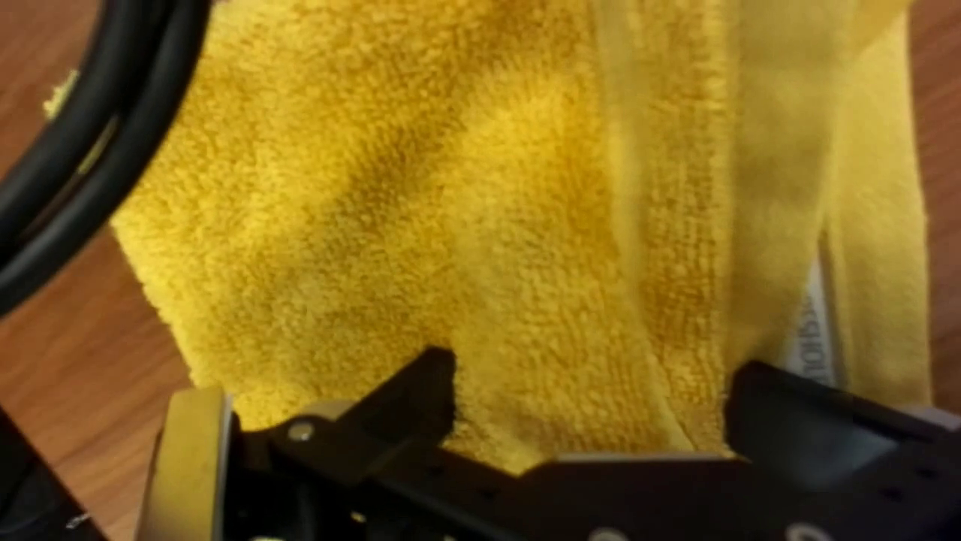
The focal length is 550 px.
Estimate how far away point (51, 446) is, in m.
0.176
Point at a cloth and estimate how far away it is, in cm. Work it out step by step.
Pixel: (450, 225)
Edge pixels: (115, 237), (926, 237)
Apparent span = 926 - 115 = 811 px
Physical span ≈ 20.0 cm
Distance from the camera = focal length · physical span / apparent span = 550 · 20.0 / 811 = 13.6 cm
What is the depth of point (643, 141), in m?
0.125
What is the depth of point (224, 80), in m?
0.136
